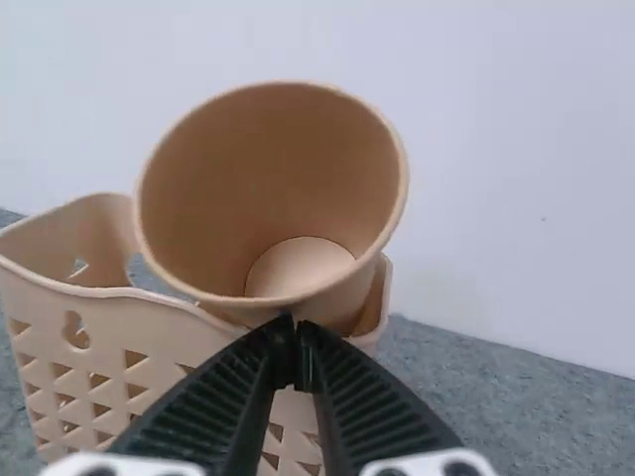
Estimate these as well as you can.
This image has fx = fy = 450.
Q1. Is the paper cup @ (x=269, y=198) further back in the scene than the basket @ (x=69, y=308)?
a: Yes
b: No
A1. a

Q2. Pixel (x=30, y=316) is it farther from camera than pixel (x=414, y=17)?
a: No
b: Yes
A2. a

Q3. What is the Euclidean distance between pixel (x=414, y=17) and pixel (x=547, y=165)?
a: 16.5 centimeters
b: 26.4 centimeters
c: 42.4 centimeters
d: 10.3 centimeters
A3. a

